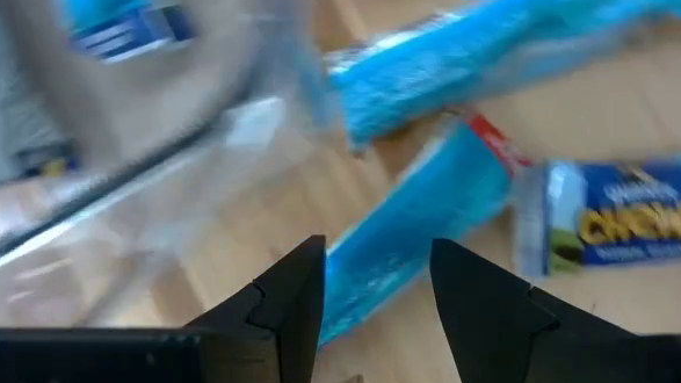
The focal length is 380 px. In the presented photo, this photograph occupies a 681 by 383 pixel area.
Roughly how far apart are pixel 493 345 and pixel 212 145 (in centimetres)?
12.9

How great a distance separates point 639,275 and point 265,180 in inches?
5.64

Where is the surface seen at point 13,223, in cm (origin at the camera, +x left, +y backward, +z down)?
(14.7, -17.2, 1.4)

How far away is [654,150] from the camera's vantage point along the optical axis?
128 mm

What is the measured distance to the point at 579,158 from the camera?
133 millimetres

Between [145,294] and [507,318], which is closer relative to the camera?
[507,318]

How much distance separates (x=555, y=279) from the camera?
0.133 m

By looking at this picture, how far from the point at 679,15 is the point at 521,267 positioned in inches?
3.83

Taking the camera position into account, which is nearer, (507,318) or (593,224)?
(507,318)

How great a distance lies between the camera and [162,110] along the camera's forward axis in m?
0.162

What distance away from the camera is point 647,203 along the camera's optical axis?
4.22 inches

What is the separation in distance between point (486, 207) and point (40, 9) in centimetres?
21.0

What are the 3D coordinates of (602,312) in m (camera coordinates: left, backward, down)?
(-0.094, -0.131, 0.044)

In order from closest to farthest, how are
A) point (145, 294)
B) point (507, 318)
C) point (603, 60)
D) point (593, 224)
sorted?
point (507, 318) → point (593, 224) → point (603, 60) → point (145, 294)

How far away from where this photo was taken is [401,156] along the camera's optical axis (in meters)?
0.144

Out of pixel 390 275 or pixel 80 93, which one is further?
pixel 80 93

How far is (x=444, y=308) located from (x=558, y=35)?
0.300ft

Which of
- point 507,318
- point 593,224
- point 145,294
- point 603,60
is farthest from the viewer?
point 145,294

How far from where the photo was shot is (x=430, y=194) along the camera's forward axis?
12.1 cm

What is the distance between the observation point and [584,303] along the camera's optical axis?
13.2 centimetres

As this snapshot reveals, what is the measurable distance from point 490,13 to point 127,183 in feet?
0.508

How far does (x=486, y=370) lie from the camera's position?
7.2 cm

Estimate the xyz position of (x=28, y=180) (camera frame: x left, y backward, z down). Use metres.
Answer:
(0.139, -0.170, -0.005)
